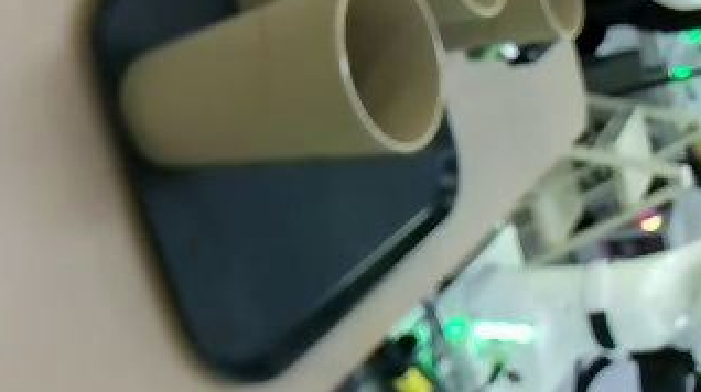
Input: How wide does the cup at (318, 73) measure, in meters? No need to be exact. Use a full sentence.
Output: The physical width of the cup at (318, 73) comes out to 0.08 meters.
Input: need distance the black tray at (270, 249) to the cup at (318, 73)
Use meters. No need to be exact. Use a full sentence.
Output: The real-world distance between the black tray at (270, 249) and the cup at (318, 73) is approximately 0.20 meters.
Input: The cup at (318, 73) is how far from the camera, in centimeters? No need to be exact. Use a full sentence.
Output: The estimated depth of the cup at (318, 73) from the camera is 33 centimeters.
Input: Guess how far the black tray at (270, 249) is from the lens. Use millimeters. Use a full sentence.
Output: Looking through the camera, the black tray at (270, 249) is about 499 millimeters away.
